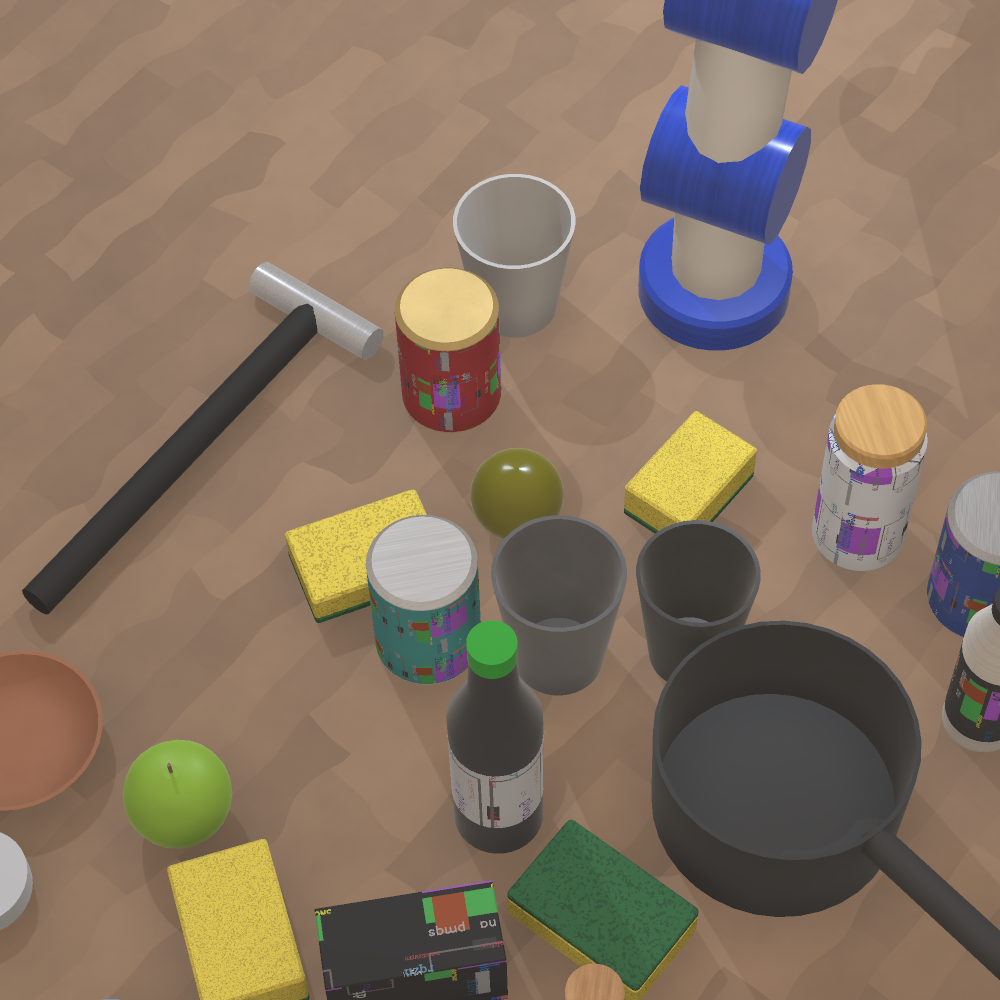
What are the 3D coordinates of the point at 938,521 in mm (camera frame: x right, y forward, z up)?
(315, 1693, -15)

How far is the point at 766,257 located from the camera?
5.845 ft

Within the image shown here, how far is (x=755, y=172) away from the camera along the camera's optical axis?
1634 mm

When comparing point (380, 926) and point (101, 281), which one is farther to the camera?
point (101, 281)

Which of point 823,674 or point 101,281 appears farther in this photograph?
point 101,281

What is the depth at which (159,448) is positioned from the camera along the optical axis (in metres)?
1.715

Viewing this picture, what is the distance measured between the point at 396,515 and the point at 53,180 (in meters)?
0.443

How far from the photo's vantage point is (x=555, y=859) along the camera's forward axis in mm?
1521

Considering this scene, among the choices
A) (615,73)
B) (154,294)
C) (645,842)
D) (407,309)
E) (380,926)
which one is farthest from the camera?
(615,73)

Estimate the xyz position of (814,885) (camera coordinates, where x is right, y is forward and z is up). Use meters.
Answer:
(0.199, 1.489, -0.244)

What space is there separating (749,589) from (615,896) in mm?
223

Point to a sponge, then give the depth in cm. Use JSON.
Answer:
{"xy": [690, 475], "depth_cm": 167.5}

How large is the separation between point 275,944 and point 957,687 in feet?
1.558

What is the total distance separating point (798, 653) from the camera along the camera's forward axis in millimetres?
1567

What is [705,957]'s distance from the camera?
1.516 meters

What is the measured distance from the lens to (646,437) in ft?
5.697

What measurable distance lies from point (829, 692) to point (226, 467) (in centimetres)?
47.1

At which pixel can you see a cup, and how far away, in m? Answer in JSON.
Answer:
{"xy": [559, 593], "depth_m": 1.629}

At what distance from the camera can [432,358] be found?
166.1 cm
